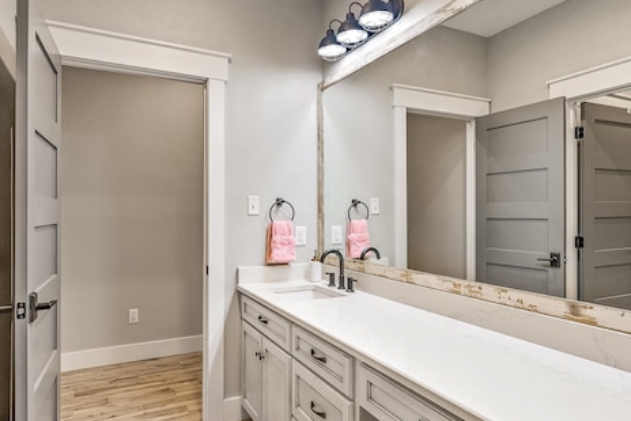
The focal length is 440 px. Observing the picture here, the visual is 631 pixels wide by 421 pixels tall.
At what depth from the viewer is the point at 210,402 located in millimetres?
2626

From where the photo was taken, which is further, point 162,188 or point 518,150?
point 162,188

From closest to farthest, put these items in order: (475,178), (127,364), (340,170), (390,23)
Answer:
(475,178) < (390,23) < (340,170) < (127,364)

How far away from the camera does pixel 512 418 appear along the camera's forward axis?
3.01 feet

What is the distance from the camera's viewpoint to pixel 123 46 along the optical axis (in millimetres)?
2456

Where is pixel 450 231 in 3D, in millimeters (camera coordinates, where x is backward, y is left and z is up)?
(-1924, -602, -93)

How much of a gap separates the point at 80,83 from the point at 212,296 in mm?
2173

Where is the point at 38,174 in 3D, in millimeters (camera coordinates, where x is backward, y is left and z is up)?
(-1652, 986, 130)

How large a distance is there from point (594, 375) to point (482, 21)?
4.39 ft

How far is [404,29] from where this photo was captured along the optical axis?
217 centimetres

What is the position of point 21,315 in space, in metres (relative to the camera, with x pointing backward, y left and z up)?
(-1.47, 0.93, -0.34)

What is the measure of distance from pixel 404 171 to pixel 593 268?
3.59 ft

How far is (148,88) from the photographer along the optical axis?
12.5 ft

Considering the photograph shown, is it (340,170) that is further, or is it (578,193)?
(340,170)

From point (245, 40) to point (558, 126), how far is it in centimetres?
197

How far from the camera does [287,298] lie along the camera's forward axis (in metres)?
2.35

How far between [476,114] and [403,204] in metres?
0.65

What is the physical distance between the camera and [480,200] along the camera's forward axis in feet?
5.74

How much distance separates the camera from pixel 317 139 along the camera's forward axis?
293cm

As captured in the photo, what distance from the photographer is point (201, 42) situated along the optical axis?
2650mm

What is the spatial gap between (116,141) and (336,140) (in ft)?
6.60

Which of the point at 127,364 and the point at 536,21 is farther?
the point at 127,364

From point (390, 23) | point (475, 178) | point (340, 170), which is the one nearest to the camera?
point (475, 178)
